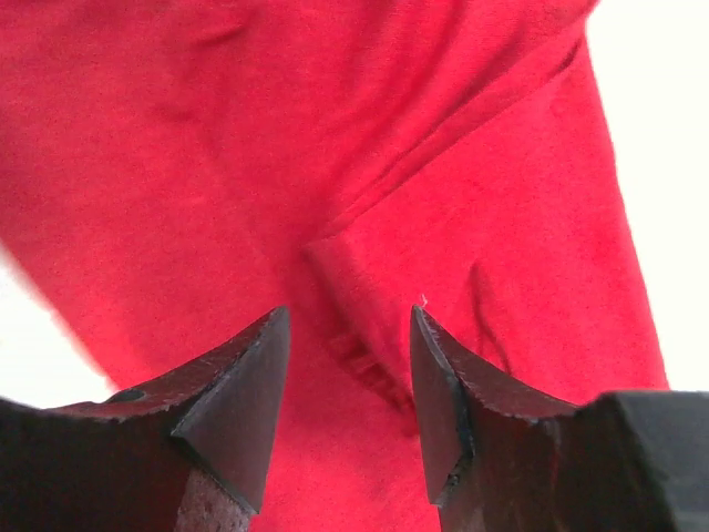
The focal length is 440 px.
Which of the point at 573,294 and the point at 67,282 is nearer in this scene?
the point at 67,282

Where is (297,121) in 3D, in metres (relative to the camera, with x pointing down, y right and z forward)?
(-0.057, -0.026, 0.174)

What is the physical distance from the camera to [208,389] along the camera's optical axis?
0.080m

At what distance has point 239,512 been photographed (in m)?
0.094

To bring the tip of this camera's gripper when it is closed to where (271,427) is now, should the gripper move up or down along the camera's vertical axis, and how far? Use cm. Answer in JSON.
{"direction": "down", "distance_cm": 2.8}

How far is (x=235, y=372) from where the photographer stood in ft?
0.297

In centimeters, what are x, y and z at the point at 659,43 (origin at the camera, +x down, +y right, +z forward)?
(-10.3, 13.8, 20.1)

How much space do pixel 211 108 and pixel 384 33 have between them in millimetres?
74

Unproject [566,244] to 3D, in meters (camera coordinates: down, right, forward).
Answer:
(-0.009, 0.097, 0.208)

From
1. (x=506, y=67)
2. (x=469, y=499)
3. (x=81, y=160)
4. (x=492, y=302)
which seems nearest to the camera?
(x=469, y=499)

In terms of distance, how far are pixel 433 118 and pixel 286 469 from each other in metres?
0.173

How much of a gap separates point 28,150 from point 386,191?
136 millimetres

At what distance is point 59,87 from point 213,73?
5.4cm

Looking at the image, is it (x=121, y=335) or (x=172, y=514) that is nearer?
(x=172, y=514)

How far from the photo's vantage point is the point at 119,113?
6.34 inches

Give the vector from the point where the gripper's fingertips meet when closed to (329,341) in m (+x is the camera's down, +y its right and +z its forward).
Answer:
(0.016, -0.010, 0.045)

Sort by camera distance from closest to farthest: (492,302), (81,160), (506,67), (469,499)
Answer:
1. (469,499)
2. (81,160)
3. (506,67)
4. (492,302)

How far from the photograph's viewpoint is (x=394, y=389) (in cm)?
20.3

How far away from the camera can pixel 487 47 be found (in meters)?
0.181

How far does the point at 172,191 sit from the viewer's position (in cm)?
17.0

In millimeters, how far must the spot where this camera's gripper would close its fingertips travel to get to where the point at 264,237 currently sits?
55

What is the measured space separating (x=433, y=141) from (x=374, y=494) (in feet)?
0.566

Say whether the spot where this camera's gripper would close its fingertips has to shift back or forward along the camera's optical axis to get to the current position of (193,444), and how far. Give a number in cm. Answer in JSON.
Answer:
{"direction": "back", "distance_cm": 8.1}

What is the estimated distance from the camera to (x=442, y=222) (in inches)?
7.64

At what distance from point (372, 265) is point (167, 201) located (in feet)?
0.287

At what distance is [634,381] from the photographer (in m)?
0.232

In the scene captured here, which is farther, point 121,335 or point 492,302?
point 492,302
